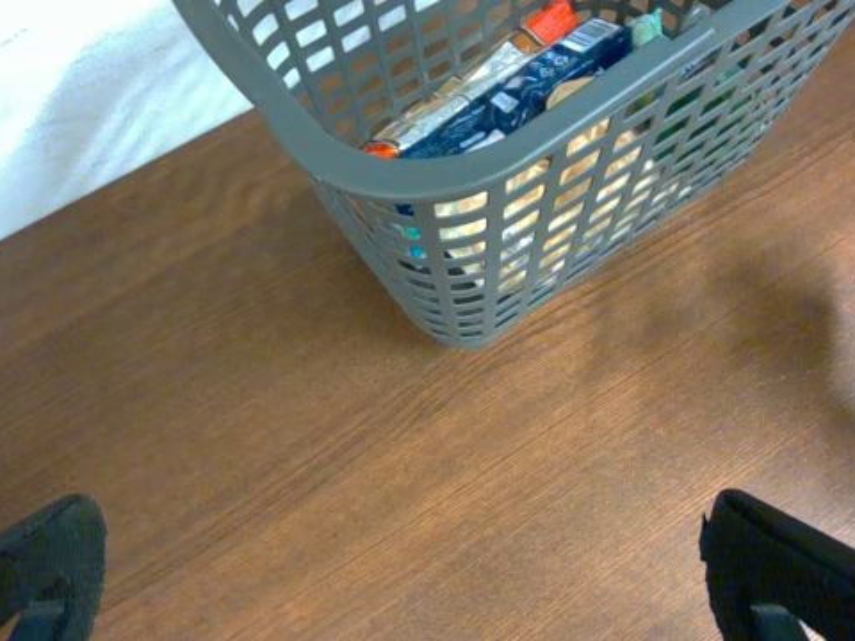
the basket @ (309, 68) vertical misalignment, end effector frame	up 2.0 inches
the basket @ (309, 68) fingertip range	17.6 inches
